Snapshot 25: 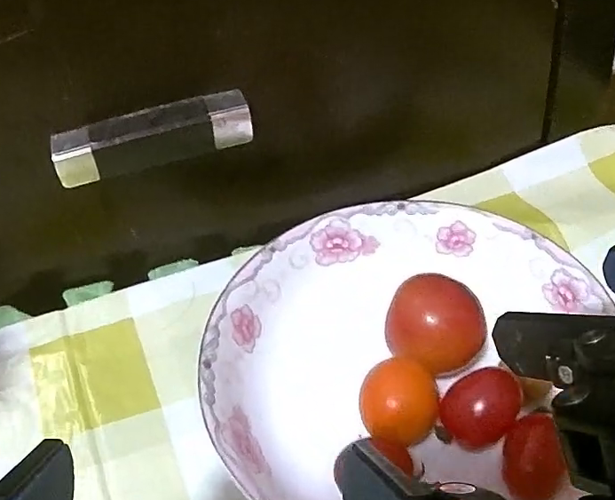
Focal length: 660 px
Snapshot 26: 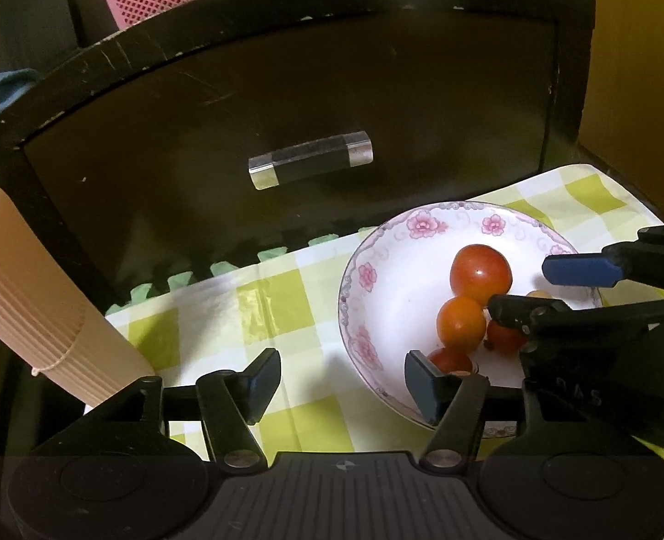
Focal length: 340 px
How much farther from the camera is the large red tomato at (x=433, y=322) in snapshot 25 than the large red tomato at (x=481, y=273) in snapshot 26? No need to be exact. 6 cm
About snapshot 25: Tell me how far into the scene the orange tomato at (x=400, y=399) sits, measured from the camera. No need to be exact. 25 cm
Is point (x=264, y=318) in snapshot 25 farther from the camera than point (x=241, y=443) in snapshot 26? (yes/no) Yes
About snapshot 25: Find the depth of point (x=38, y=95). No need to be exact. 27 cm
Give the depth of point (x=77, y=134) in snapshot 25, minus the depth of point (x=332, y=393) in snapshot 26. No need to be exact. 7 cm
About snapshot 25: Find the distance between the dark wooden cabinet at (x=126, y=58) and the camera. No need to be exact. 27 cm
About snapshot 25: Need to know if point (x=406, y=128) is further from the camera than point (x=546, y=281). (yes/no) Yes
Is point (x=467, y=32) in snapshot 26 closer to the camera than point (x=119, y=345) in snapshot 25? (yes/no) Yes
